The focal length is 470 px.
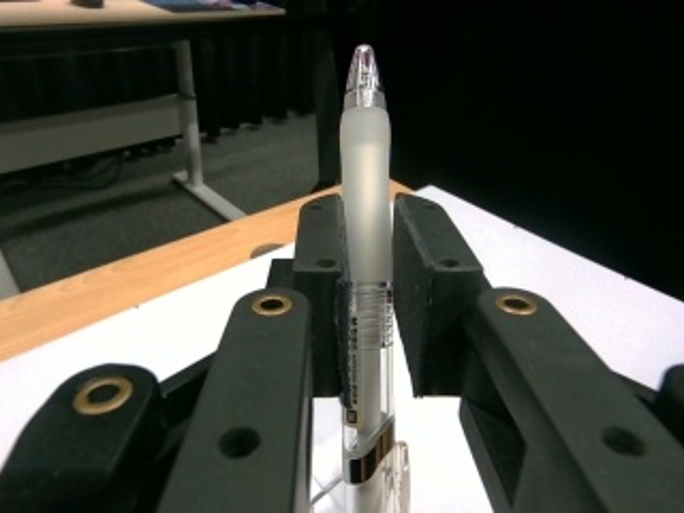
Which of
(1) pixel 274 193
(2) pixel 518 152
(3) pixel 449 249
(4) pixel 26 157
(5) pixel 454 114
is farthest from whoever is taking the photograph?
(1) pixel 274 193

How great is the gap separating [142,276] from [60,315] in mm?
77

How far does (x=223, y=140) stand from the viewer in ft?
8.247

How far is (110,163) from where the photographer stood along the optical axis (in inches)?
83.81

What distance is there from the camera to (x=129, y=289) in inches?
16.76

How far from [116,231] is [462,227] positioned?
1.476 metres

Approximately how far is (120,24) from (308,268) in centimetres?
116.0

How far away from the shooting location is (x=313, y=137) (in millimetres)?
2626

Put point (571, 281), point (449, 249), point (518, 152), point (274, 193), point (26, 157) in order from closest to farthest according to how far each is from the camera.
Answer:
1. point (449, 249)
2. point (571, 281)
3. point (518, 152)
4. point (26, 157)
5. point (274, 193)

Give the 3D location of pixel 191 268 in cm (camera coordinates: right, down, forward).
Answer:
(-15.1, 1.2, 46.3)

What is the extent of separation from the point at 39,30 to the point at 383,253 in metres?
1.104

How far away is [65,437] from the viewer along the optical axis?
52mm

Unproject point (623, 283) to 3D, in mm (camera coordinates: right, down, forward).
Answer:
(282, 27, 468)

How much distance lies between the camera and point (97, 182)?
196.3 cm

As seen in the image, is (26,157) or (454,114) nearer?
(454,114)

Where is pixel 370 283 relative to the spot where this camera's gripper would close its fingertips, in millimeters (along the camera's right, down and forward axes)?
(-2, 3, -17)

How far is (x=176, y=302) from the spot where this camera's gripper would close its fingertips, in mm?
324

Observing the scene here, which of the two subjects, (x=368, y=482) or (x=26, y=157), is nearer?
(x=368, y=482)

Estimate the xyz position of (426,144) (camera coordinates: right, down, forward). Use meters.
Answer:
(0.190, -0.253, 1.047)

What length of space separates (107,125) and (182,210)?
400 mm

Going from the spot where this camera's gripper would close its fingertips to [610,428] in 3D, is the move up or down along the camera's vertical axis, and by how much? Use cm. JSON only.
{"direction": "down", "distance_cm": 1.7}

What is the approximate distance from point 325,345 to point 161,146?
244.5cm

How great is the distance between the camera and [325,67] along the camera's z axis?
1.473m

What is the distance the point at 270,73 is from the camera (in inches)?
99.37

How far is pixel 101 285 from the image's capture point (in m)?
0.429

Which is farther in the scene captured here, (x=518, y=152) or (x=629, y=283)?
(x=518, y=152)

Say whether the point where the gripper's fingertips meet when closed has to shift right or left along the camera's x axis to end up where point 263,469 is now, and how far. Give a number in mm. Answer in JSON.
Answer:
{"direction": "left", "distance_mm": 16}
